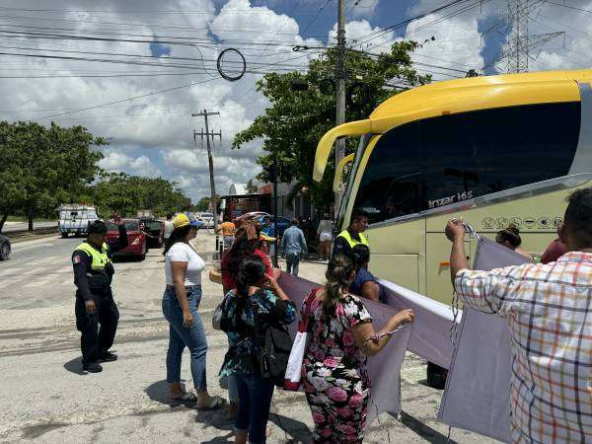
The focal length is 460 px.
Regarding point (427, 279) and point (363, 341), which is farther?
point (427, 279)

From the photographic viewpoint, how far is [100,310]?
5375 millimetres

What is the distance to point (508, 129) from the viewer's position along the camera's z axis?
219 inches

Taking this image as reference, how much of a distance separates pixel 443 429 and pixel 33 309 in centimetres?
835

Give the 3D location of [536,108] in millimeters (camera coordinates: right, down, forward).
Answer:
(2838, -1346, 5469)

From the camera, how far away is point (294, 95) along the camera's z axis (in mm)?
18516

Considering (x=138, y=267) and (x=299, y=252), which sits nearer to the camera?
(x=299, y=252)

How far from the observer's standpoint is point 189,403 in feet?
14.7

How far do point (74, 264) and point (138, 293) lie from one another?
6.13 meters

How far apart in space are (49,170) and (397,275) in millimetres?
39419

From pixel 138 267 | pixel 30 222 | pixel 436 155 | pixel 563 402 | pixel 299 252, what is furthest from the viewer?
pixel 30 222

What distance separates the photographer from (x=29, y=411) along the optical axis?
432 cm

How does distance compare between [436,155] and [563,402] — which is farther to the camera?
[436,155]

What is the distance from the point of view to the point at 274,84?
19203 millimetres

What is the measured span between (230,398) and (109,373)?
2.05 meters

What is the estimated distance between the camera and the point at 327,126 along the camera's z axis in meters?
17.9

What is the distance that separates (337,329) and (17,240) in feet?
116

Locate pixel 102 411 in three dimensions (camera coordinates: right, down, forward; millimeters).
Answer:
(-1809, 1772, 4320)

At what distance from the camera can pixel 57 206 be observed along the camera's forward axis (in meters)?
39.8

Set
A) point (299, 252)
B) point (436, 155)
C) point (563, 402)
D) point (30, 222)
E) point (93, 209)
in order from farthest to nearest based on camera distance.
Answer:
point (30, 222) → point (93, 209) → point (299, 252) → point (436, 155) → point (563, 402)

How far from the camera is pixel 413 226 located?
19.0 ft

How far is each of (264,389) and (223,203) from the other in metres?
32.5

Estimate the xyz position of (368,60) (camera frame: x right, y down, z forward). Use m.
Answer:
(2.88, -6.40, 18.38)
